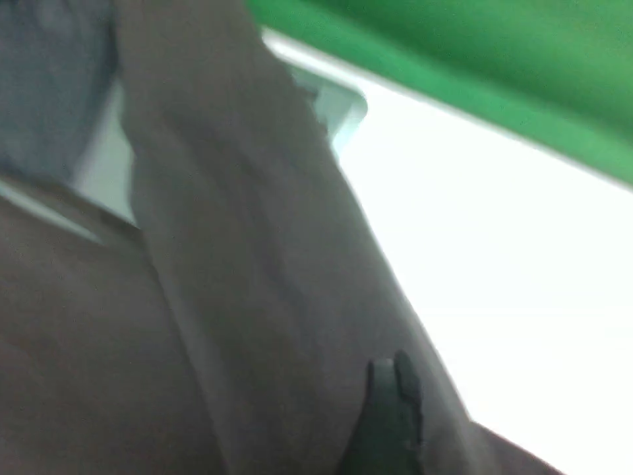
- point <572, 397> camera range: 0.185 m
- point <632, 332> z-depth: 0.193 m
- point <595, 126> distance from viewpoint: 0.222 m
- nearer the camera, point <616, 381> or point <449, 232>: point <616, 381>
